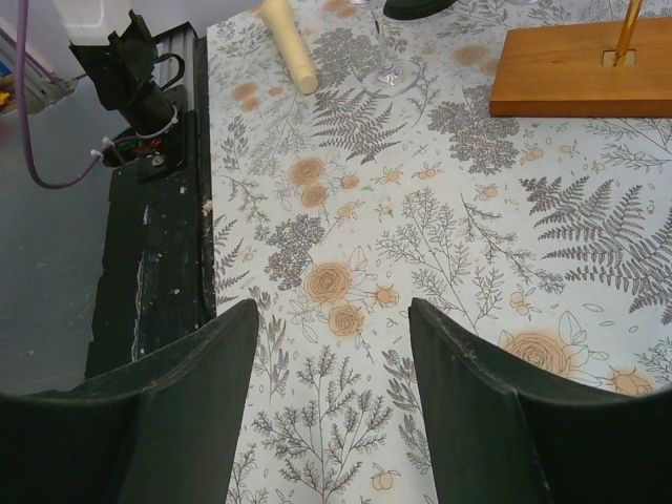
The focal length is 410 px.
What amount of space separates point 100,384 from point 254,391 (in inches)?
10.44

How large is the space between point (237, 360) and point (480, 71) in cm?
45.2

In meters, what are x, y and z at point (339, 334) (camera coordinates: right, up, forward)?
(0.003, -0.062, 0.332)

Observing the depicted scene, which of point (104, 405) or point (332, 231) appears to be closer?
point (104, 405)

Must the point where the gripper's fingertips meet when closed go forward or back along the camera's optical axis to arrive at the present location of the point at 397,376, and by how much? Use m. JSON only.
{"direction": "forward", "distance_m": 0.150}

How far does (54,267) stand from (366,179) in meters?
0.385

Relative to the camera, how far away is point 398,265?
351mm

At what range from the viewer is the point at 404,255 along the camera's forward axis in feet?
1.161

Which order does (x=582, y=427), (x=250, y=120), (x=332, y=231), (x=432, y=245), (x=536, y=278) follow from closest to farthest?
(x=582, y=427), (x=536, y=278), (x=432, y=245), (x=332, y=231), (x=250, y=120)

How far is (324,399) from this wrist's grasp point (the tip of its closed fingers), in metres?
0.179

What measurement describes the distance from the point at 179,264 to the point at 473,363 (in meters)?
0.394

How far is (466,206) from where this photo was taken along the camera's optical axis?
36.3 centimetres

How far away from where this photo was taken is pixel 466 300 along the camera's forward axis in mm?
316

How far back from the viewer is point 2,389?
40.4cm

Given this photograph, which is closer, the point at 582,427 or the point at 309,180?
the point at 582,427

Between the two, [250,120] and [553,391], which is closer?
[553,391]

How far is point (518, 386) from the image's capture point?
7.2cm

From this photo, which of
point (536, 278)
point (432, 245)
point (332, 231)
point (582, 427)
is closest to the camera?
point (582, 427)

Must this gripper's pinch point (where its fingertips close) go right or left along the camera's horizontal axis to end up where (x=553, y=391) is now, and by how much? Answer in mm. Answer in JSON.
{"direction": "right", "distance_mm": 39}

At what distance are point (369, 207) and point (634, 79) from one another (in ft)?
0.852

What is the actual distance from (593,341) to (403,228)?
0.169 m

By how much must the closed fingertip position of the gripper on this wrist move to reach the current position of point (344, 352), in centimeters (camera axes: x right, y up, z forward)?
(0.8, -5.5, 17.2)

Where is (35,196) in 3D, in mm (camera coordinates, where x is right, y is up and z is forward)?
(-435, 86, 589)

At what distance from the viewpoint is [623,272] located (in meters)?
0.293

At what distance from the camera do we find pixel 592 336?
27.6 centimetres

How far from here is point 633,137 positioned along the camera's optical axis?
353 mm

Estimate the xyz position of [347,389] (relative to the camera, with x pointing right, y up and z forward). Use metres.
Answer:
(0.008, -0.098, 0.305)
